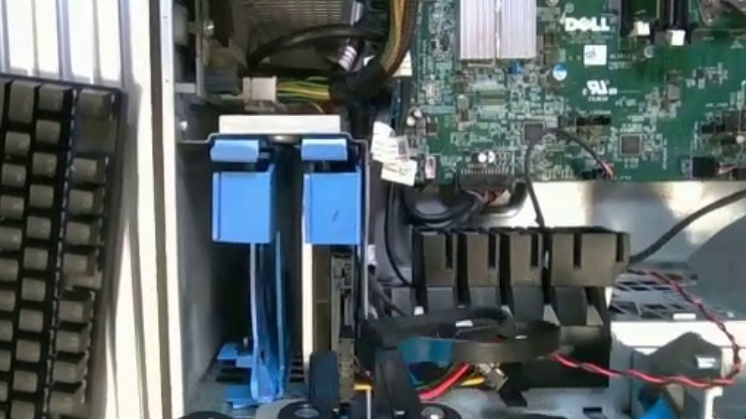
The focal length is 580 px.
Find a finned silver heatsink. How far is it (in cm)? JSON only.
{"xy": [496, 10], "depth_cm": 33.4}
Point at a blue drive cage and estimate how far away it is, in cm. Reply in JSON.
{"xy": [277, 189], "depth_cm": 22.8}
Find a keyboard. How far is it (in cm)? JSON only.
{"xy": [13, 201], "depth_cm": 34.4}
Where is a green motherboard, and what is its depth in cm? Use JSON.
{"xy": [688, 109], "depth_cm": 34.3}
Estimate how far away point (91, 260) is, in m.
0.349
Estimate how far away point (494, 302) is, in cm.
27.6
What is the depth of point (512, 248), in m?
0.277
